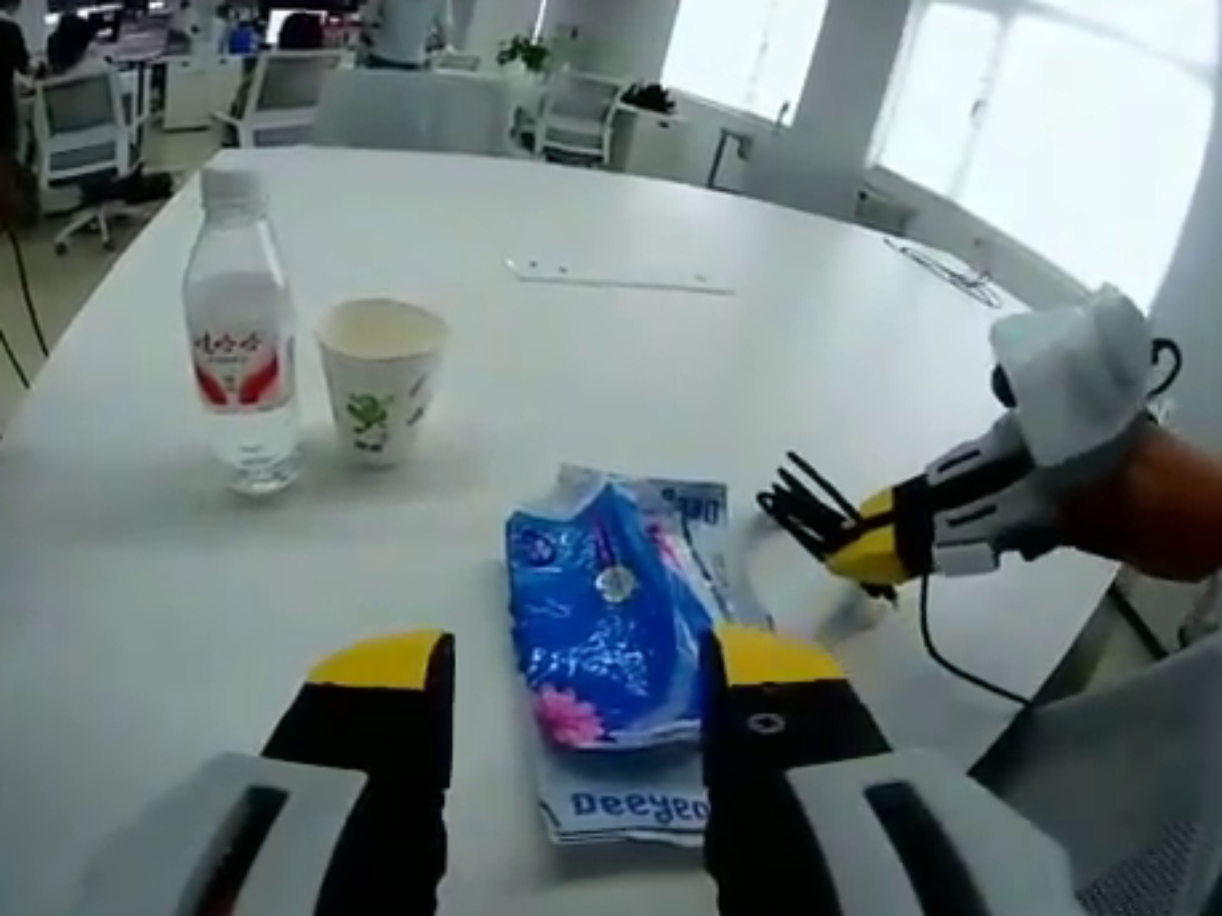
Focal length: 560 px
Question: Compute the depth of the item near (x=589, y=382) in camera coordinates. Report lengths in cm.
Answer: 44.5 cm

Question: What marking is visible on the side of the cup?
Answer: The cup bears a green, leaf-like printed design.

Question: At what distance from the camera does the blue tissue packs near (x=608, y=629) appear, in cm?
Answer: 23.4 cm

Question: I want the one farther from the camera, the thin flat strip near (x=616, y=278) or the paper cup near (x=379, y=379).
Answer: The thin flat strip

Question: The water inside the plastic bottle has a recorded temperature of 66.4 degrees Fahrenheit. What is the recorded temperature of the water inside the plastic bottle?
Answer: 66.4 degrees Fahrenheit

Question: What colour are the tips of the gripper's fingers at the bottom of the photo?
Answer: Yellow and black

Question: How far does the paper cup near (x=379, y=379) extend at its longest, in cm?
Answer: 9.7 cm

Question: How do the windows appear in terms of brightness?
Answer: The windows appear very bright and overexposed.

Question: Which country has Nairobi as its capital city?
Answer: Kenya

